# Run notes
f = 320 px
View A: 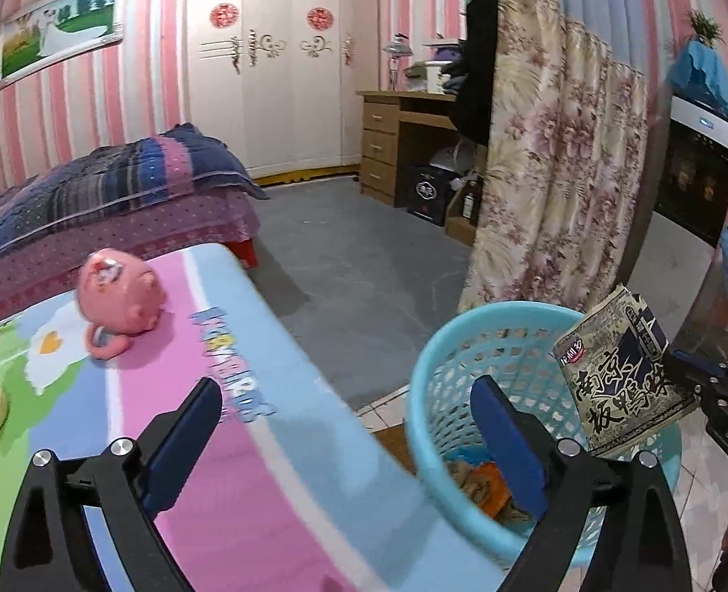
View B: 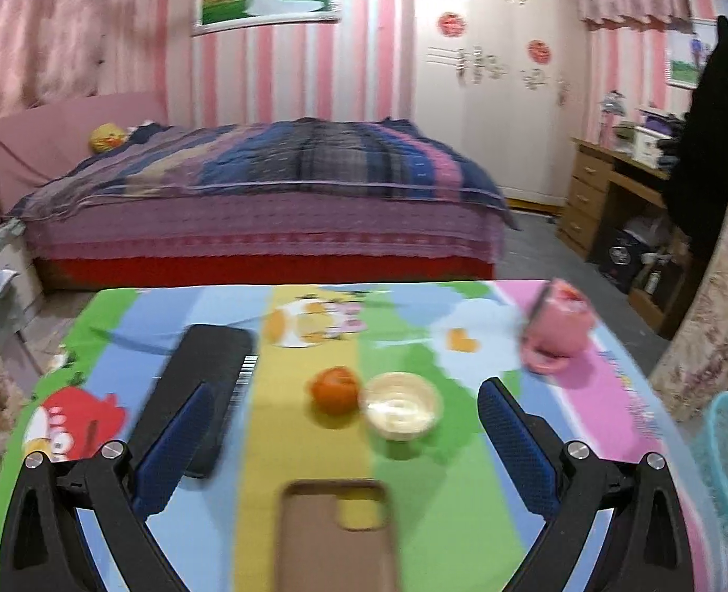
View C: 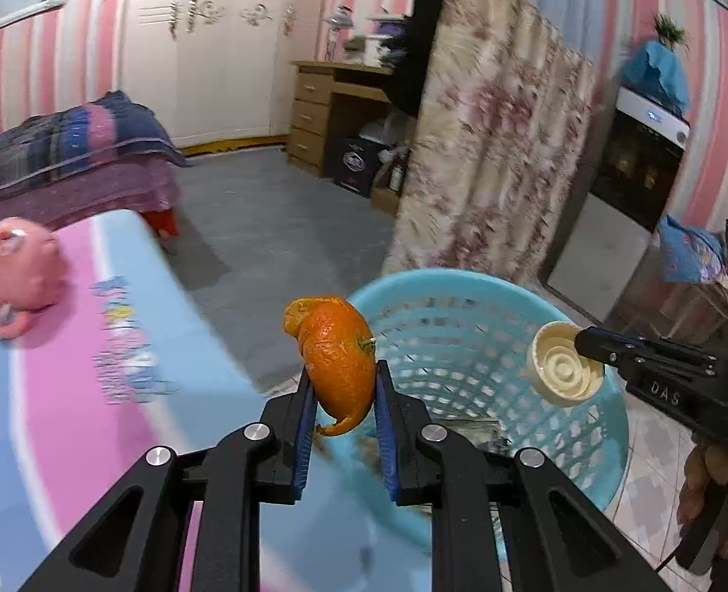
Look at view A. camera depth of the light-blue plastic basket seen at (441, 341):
9.9 inches.
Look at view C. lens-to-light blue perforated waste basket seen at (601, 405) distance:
8.3 inches.
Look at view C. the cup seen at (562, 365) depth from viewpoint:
7.1 inches.
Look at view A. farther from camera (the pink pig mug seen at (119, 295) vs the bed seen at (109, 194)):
The bed.
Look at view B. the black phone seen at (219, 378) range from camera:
9.9 inches.
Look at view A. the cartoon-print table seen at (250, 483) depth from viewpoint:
6.3 inches.
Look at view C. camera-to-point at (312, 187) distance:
69.6 inches.
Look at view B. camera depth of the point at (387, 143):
45.5 inches.
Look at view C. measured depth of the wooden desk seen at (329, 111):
64.9 inches.
